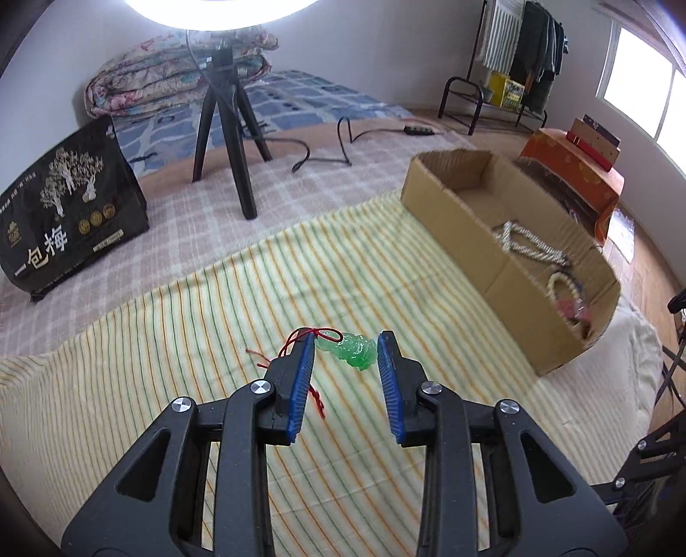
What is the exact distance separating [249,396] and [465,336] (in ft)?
0.59

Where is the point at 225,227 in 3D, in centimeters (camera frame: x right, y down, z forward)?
(-12.6, -4.6, 25.8)

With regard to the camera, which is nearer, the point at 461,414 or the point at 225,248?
the point at 461,414

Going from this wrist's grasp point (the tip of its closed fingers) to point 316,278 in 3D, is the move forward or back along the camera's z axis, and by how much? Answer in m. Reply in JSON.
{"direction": "forward", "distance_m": 0.092}

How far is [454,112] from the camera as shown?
179.2 cm

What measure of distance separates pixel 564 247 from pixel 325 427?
338 millimetres

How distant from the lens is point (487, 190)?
1.105 ft

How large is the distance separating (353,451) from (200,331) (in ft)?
0.46

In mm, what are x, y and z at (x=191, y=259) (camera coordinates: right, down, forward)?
(-148, -11, 226)

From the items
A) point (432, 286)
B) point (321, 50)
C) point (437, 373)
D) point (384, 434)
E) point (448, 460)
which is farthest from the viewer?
point (321, 50)

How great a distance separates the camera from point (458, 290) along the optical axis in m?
0.23

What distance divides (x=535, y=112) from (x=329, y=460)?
275.6 cm

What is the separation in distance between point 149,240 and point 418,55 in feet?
6.67

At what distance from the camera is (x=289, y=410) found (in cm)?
7.0

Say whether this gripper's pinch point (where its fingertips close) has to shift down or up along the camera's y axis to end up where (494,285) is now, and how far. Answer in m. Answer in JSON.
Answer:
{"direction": "up", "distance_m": 0.021}

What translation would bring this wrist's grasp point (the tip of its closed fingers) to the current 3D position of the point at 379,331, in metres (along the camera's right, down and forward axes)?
(0.027, 0.012, 0.066)

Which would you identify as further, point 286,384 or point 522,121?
point 522,121

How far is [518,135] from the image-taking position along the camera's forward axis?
185.5 cm

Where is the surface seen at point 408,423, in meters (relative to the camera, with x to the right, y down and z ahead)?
(0.019, 0.045, 0.067)

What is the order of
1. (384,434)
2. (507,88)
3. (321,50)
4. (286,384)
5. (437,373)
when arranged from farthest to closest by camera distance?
(507,88) → (321,50) → (437,373) → (384,434) → (286,384)

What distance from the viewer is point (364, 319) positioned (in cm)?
20.2

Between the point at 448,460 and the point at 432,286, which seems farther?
the point at 432,286

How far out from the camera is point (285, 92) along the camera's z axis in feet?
2.35

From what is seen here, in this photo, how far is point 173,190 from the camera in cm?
30.0

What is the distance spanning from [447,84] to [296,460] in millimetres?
2095

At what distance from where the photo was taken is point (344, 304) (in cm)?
21.0

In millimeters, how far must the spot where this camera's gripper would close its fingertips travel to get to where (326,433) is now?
72
